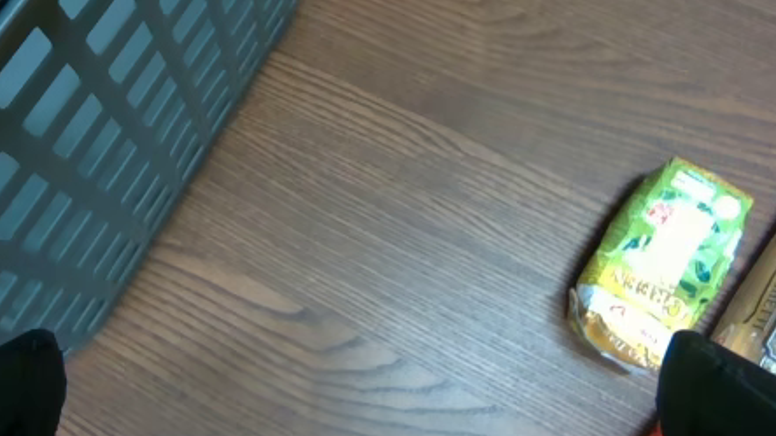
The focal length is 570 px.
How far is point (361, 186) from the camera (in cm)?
40.7
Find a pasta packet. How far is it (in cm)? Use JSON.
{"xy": [647, 289], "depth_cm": 34.5}
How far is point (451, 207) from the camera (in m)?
0.401
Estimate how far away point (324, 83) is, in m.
0.436
